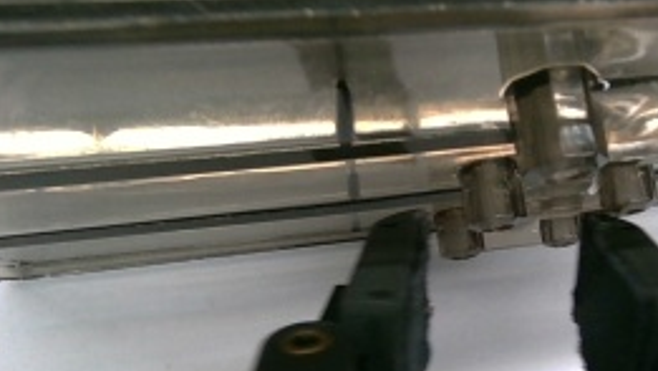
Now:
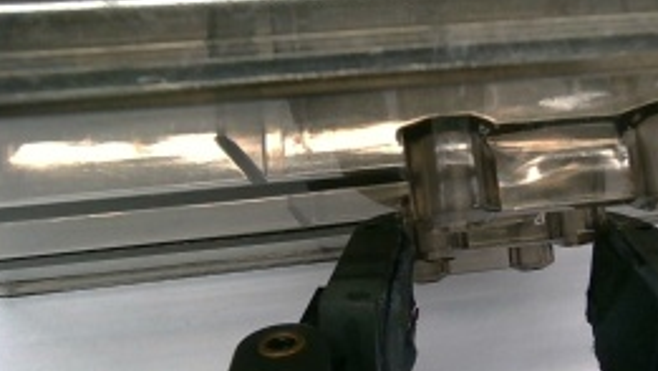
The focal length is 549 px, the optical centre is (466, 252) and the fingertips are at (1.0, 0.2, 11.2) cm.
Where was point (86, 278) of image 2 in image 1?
[106, 259]
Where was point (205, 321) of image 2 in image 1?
[229, 303]
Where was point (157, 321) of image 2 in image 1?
[180, 303]
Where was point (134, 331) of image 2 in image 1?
[156, 314]
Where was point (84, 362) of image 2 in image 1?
[104, 345]
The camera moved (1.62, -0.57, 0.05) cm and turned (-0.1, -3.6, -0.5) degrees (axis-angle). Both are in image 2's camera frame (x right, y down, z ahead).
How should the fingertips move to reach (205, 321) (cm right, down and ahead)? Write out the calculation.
Match in image 1: (229, 303)
Lens distortion: small
With the camera's turn undone = (229, 303) rotated by (0.1, 3.6, 0.5) degrees = (269, 299)
Parallax in x = 269 − 205 = 64 px
Pixels from centre = 269 − 466 = -197 px
Depth = (focal length × move right − pixels from centre × move ahead) / parallax = (549 × 1.62 − (-197) × 0.05) / 64 = (889.38 − (-9.85)) / 64 = 899.23 / 64 = 14.1 cm
Right of the camera = (x − centre x) × depth / focal length = (205 − 466) × 14.1 / 549 = -6.7 cm
Down from the camera = (y − centre y) × depth / focal length = (321 − 252) × 14.1 / 549 = 1.8 cm
Offset = (right, down, depth) − fingertips = (-6.7, 1.8, 14.1) − (1.0, 0.2, 11.2) = (-7.7, 1.6, 2.9) cm
Between the fingers? no
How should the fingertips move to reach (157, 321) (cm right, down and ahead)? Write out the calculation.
Match in image 1: (180, 303)
Lens distortion: small
With the camera's turn undone = (180, 303) rotated by (0.1, 3.6, 0.5) degrees = (222, 298)
Parallax in x = 222 − 157 = 65 px
Pixels from centre = 222 − 466 = -244 px
Depth = (focal length × move right − pixels from centre × move ahead) / parallax = (549 × 1.62 − (-244) × 0.05) / 65 = (889.38 − (-12.2)) / 65 = 901.58 / 65 = 13.9 cm
Right of the camera = (x − centre x) × depth / focal length = (157 − 466) × 13.9 / 549 = -7.8 cm
Down from the camera = (y − centre y) × depth / focal length = (321 − 252) × 13.9 / 549 = 1.7 cm
Offset = (right, down, depth) − fingertips = (-7.8, 1.7, 13.9) − (1.0, 0.2, 11.2) = (-8.8, 1.5, 2.7) cm
Between the fingers? no
